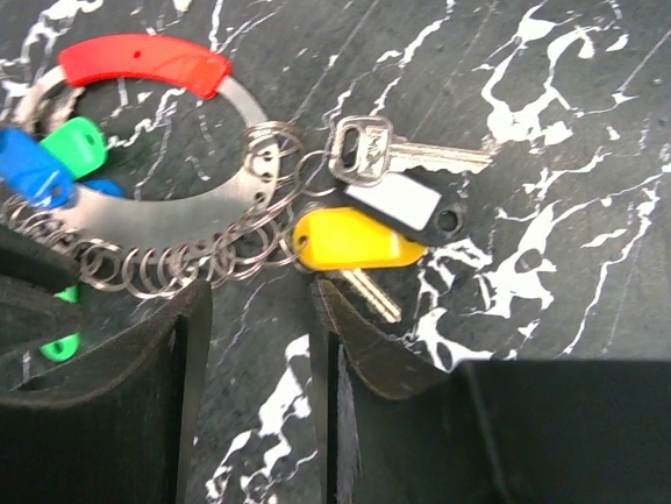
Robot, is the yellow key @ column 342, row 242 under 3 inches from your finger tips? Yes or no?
Yes
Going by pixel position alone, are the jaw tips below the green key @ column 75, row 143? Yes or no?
Yes
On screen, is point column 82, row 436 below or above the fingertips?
Below
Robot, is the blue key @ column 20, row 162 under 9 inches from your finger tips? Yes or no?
Yes
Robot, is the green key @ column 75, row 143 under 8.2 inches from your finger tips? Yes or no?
Yes
